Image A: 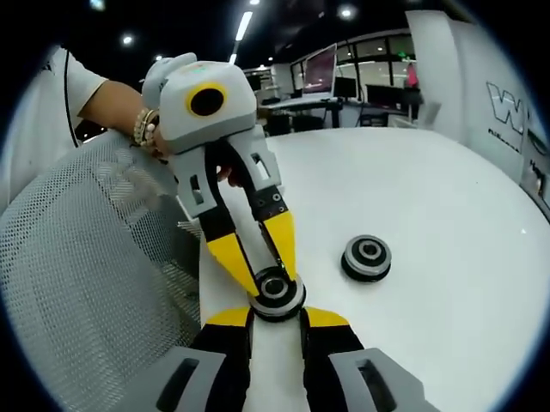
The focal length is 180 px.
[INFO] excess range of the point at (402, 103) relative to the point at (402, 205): 135.3 centimeters
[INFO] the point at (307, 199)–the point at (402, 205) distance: 13.5 centimeters
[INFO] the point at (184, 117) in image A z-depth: 10.0 centimeters
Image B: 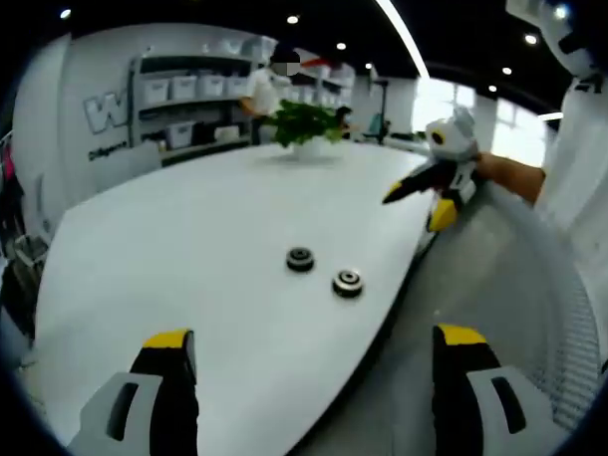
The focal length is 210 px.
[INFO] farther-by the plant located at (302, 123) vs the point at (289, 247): 48.0 centimeters
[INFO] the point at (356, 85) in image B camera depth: 433.7 centimeters
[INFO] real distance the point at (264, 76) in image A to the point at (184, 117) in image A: 560.7 centimeters
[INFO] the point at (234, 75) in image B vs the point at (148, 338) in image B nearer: The point at (148, 338) in image B
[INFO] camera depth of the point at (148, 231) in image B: 39.1 centimeters
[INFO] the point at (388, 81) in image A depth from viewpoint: 218.3 centimeters
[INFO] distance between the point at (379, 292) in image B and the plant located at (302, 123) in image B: 79.6 centimeters
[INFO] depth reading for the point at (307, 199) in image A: 23.9 centimeters
